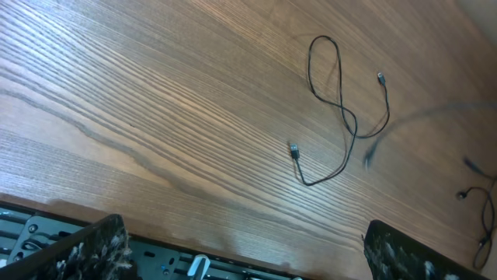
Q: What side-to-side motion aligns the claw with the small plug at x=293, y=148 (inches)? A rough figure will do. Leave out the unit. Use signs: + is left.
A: -3
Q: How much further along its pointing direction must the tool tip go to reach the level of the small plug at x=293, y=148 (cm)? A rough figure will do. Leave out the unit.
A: 34
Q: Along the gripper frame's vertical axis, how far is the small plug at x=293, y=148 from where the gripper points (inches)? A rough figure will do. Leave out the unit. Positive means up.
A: -6
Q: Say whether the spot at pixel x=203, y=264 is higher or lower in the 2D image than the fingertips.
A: lower
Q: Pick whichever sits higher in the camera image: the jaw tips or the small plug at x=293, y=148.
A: the small plug at x=293, y=148
